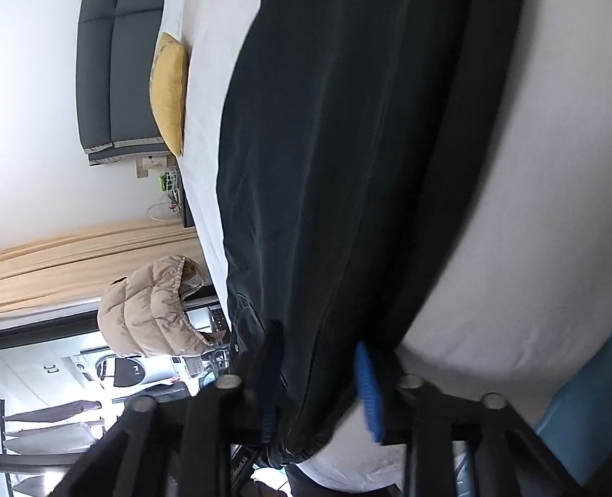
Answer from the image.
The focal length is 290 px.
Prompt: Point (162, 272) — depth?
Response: 1.46 meters

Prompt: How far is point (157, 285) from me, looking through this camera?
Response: 1.42 meters

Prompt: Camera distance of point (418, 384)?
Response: 0.08 meters

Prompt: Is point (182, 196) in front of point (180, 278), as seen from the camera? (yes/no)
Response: No

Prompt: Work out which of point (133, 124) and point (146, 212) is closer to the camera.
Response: Point (133, 124)

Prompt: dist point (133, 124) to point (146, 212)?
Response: 0.81 meters

